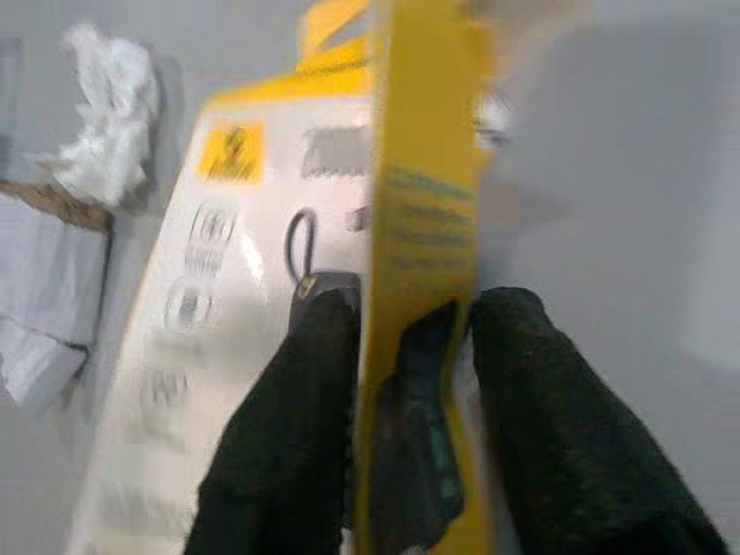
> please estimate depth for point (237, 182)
5.2 in
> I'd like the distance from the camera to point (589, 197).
4.2 in
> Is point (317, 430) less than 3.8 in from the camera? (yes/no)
Yes
